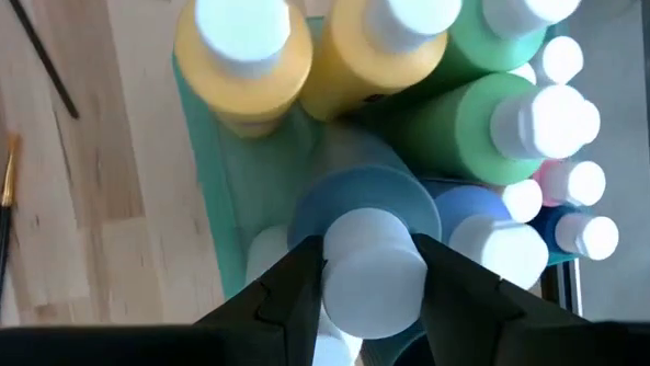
From the camera, how far is point (184, 310), in cm?
26.5 cm
Between point (219, 103) and the blue bottle @ (364, 214), what's closest to the camera?
The blue bottle @ (364, 214)
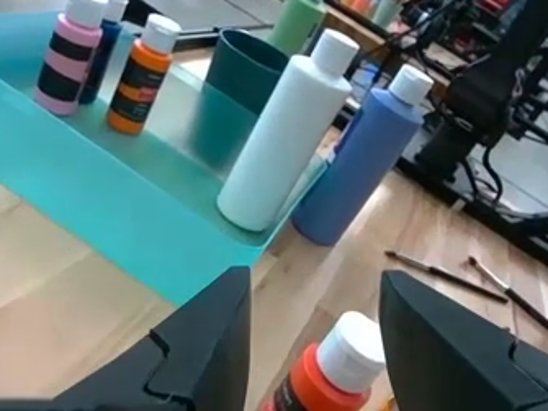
From the camera, how far is the small orange-red bottle @ (303, 405), in cm?
23.3 cm
Between point (79, 121) and point (283, 87), what's closest to the camera?
Point (283, 87)
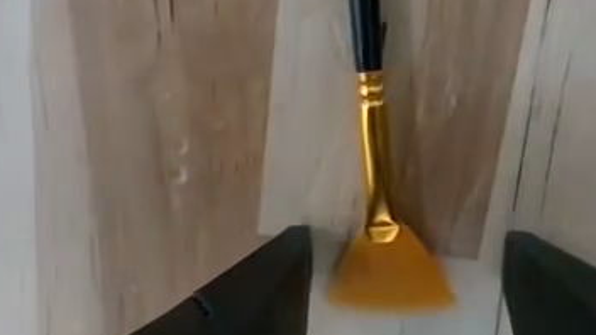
From the camera, how far is point (70, 329), in cm?
11.4 cm
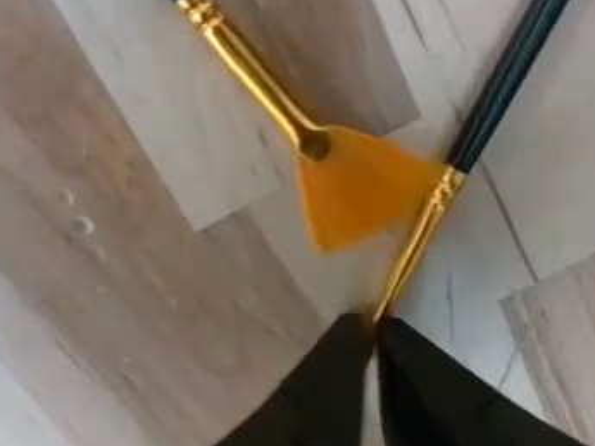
From the camera, how far is the dark-handled paintbrush @ (519, 49), in cm?
8.6 cm
